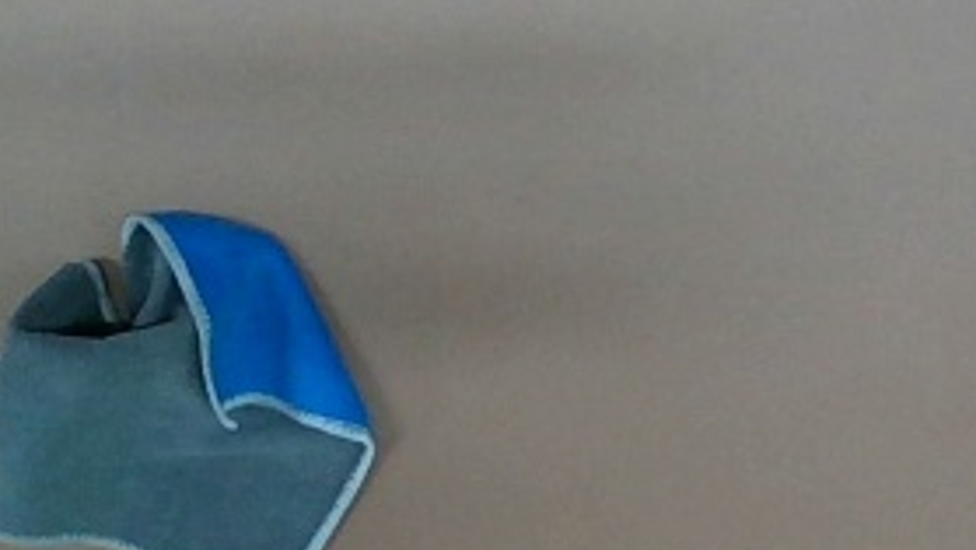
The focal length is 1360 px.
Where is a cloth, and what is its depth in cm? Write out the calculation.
Pixel: (180, 415)
Edges: (4, 345), (372, 458)
Apparent size = √((372 − 4)² + (458 − 345)²) = 385 px
Physical size ≈ 16.9 cm
Depth = focal length × physical size ÷ apparent size = 1360 × 16.9 ÷ 385 = 59.7 cm
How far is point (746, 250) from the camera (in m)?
0.612
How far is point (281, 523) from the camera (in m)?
0.651
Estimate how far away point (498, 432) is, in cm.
64.0
